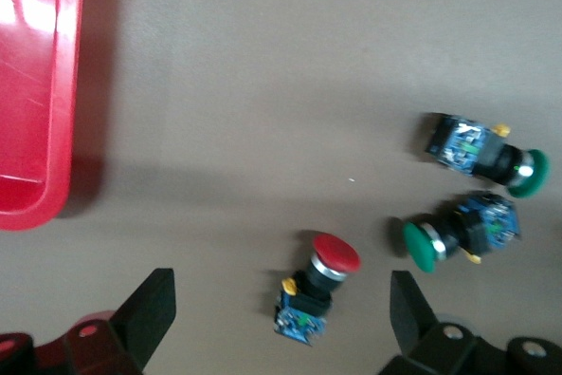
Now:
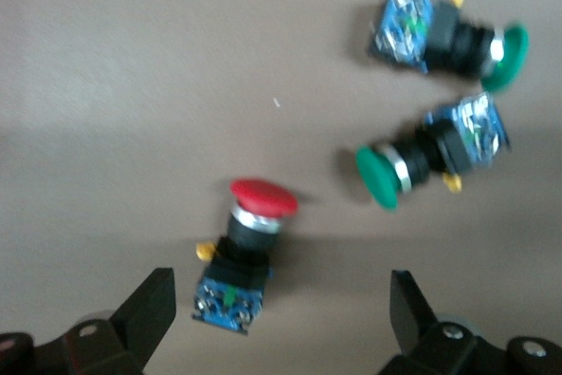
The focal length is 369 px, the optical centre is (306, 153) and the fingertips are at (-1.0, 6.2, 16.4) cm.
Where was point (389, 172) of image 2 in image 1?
[430, 246]
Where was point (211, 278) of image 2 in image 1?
[292, 307]
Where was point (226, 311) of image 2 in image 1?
[299, 329]
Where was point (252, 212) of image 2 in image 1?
[326, 263]
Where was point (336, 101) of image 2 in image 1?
[395, 183]
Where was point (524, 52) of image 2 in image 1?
[545, 175]
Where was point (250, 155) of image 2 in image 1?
[325, 214]
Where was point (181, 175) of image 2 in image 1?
[272, 224]
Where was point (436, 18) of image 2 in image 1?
[487, 144]
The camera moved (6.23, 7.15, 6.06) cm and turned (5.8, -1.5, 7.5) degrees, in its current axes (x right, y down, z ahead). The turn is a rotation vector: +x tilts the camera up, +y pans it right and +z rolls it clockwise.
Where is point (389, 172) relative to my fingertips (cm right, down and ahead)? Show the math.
Match in image 1: (430, 246)
Lens distortion: small
Corrected for the turn = (430, 246) rotated by (-5.8, 1.5, -7.5) degrees = (459, 269)
Shift in y = 269 - 172 = 97 px
Pixels from centre = 269 - 153 = 116 px
Depth = (focal length * move down - pixels from centre * move ahead) / shift = (369 * 7.15 - 116 * 6.06) / 97 = (2638.35 - 702.96) / 97 = 1935.39 / 97 = 20.0 cm
Right of the camera = (x - centre x) * depth / focal length = (389 - 306) * 20.0 / 369 = 4.5 cm
Down from the camera = (y - centre y) * depth / focal length = (172 - 153) * 20.0 / 369 = 1.0 cm
From the fingertips = (right, down, depth) - fingertips = (4.5, 1.0, 20.0) - (-1.0, 6.2, 16.4) = (5.5, -5.2, 3.6) cm
Between the fingers? no
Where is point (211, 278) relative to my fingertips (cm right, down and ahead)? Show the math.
Match in image 1: (292, 307)
Lens distortion: small
Corrected for the turn = (292, 307) rotated by (-5.8, 1.5, -7.5) degrees = (325, 353)
Shift in x = 325 - 211 = 114 px
Pixels from centre = 325 - 306 = 19 px
Depth = (focal length * move right - pixels from centre * move ahead) / shift = (369 * 6.23 - 19 * 6.06) / 114 = (2298.87 - 115.14) / 114 = 2183.73 / 114 = 19.2 cm
Right of the camera = (x - centre x) * depth / focal length = (211 - 306) * 19.2 / 369 = -4.9 cm
Down from the camera = (y - centre y) * depth / focal length = (278 - 153) * 19.2 / 369 = 6.5 cm
From the fingertips = (right, down, depth) - fingertips = (-4.9, 6.5, 19.2) - (-1.0, 6.2, 16.4) = (-3.9, 0.3, 2.8) cm
Between the fingers? no
